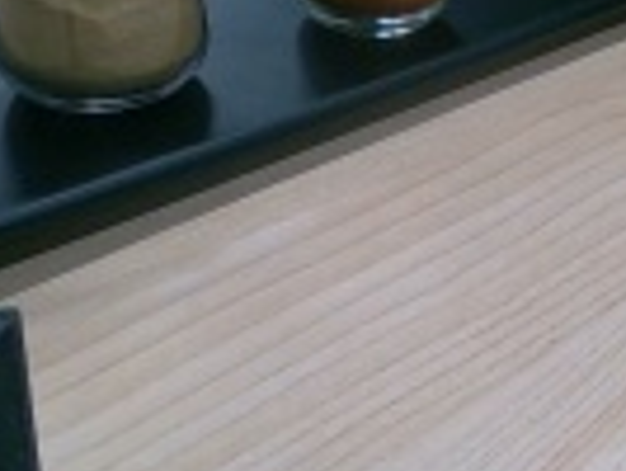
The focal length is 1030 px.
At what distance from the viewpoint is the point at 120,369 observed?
0.237 meters

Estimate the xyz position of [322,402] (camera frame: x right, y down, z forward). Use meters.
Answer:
(0.003, 0.037, 0.225)

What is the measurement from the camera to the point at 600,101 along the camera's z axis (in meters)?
0.358

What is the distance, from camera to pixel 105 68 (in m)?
0.308

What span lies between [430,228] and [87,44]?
0.112 meters

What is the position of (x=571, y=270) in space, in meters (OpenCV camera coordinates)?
(0.069, 0.009, 0.266)

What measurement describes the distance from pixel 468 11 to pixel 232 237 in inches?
6.61

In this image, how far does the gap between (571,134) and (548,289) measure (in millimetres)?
92

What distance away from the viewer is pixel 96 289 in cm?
26.4

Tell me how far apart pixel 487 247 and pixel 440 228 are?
15 mm

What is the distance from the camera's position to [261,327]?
0.818 feet

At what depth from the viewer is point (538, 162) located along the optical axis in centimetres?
31.9

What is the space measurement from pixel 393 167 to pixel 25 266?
0.367ft

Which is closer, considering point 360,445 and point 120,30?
point 360,445

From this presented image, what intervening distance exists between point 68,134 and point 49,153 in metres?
0.013

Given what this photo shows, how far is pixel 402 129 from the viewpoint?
34.0cm

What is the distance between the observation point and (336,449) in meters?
0.212

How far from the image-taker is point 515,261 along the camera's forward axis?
271 millimetres

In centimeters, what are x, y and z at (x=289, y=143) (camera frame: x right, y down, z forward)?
(-0.6, -2.8, 31.6)
